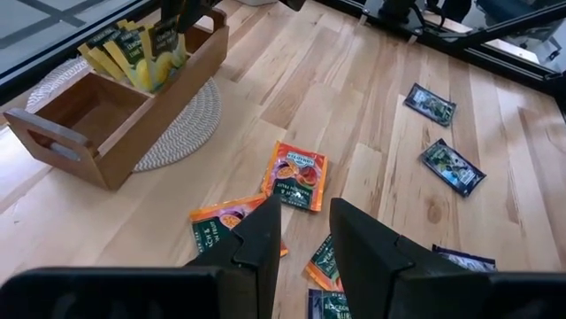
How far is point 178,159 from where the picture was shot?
0.30 meters

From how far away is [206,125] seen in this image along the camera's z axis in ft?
1.08

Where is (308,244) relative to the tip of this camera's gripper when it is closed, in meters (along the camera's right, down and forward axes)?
(0.012, 0.059, 0.166)

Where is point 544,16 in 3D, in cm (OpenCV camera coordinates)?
(47.0, -26.4, 51.5)

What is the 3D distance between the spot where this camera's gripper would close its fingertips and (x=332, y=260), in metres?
0.18

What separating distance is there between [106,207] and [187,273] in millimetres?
266

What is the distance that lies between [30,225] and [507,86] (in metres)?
0.74

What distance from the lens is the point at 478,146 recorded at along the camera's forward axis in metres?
0.42

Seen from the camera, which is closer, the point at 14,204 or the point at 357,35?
the point at 14,204

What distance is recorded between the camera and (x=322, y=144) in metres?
0.36

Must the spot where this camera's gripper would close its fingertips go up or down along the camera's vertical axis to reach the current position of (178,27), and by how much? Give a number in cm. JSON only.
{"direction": "up", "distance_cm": 14.8}

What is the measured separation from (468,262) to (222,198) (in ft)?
0.87

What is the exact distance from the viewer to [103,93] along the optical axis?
0.28 m

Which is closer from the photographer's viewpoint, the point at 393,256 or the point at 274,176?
the point at 393,256

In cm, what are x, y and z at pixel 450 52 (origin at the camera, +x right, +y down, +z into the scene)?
(33.6, -22.3, 57.6)

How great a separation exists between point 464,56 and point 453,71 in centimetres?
6.3

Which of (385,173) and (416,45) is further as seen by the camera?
(416,45)

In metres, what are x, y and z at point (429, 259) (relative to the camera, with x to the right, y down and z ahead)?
(0.032, 0.021, 0.063)

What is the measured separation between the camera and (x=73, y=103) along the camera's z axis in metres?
0.27

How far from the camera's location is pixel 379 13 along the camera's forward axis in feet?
1.88

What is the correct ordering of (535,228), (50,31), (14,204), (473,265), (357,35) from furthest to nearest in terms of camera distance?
(50,31) > (357,35) > (535,228) > (473,265) > (14,204)

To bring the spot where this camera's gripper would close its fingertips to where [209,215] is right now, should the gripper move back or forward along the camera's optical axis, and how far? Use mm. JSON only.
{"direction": "forward", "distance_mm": 158}

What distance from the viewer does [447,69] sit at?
543mm

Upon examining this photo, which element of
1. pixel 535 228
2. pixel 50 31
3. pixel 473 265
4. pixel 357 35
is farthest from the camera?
pixel 50 31

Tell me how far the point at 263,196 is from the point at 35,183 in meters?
0.20

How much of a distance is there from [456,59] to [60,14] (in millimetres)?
2093

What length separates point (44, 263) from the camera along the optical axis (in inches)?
8.62
